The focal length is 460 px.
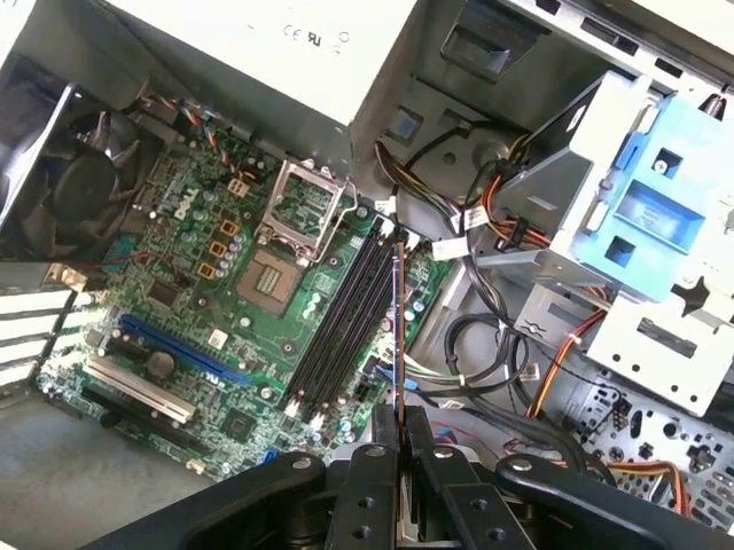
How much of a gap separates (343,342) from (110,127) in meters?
0.20

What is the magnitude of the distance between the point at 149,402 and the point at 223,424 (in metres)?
0.06

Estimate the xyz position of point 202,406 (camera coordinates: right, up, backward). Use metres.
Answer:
(-0.127, -0.097, -0.348)

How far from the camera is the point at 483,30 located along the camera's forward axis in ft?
0.67

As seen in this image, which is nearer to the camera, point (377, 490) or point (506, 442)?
point (377, 490)

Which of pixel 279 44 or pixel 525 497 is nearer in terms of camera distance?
pixel 525 497

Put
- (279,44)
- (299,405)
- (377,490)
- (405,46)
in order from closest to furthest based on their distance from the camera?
(377,490) < (279,44) < (405,46) < (299,405)

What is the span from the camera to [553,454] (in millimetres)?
325

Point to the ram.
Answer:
[398, 327]

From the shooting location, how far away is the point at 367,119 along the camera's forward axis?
0.24 metres

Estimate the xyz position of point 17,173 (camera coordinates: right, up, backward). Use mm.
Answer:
(-159, 48, -204)

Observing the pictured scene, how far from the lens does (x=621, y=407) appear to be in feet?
1.06

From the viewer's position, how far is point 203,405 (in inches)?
13.70

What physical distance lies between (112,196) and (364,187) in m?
0.17

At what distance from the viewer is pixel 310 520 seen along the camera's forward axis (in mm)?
101

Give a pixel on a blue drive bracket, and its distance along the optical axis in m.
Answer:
[660,206], 0.199 m

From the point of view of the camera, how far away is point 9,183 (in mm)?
204

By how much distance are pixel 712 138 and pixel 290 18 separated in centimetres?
19.3

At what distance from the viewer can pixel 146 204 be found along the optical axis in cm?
34.5
